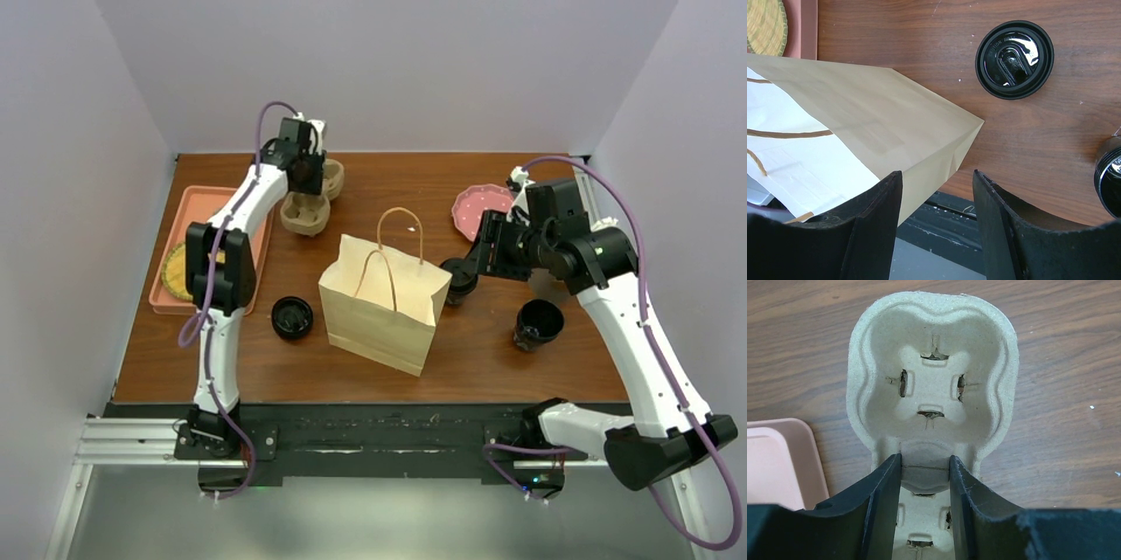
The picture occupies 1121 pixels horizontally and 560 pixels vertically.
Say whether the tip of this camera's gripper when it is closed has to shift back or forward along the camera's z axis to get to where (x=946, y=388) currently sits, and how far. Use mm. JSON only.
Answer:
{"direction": "forward", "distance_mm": 28}

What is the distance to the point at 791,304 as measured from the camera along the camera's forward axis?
8.72 inches

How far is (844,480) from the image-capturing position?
0.242 metres

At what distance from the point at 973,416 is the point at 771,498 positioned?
218 mm

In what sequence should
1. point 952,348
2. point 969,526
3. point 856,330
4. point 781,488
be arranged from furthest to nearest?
point 781,488 > point 952,348 > point 856,330 > point 969,526

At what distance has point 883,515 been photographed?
0.092m

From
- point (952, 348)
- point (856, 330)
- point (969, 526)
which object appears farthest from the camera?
point (952, 348)

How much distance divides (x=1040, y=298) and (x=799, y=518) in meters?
0.266

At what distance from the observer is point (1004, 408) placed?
0.139 metres

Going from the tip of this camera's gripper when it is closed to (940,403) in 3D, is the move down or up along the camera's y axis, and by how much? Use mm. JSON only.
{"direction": "up", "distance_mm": 38}

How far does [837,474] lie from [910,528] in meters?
0.109

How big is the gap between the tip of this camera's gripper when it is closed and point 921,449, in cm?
0.9

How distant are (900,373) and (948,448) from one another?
6.9cm

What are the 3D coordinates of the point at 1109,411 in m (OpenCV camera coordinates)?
(0.183, -0.011, 0.240)

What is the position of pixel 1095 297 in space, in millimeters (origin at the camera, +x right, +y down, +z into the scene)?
(159, -126, 227)

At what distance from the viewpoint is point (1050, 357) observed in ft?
0.763

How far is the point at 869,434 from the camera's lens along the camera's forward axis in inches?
5.52

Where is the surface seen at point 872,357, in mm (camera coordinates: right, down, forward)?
(-40, -40, 140)

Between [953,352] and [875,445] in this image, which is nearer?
[875,445]

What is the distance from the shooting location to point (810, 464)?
0.224 m

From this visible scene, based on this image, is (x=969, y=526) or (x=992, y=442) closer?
(x=969, y=526)

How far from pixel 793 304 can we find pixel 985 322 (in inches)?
7.78

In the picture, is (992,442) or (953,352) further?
(953,352)

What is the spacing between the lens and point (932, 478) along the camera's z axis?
0.146 metres

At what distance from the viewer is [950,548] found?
17.7 centimetres

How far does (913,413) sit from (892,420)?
18 mm

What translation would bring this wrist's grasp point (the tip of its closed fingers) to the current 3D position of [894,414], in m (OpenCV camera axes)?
(-0.024, -0.030, 0.020)
